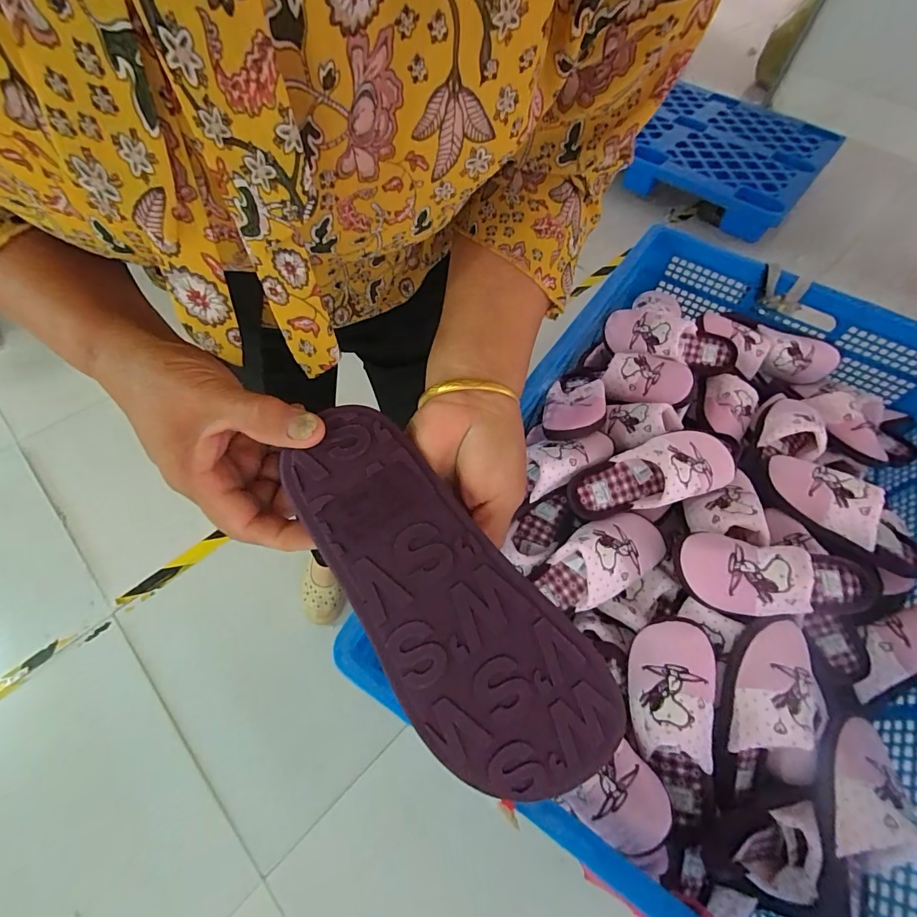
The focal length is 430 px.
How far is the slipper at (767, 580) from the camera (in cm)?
55.3
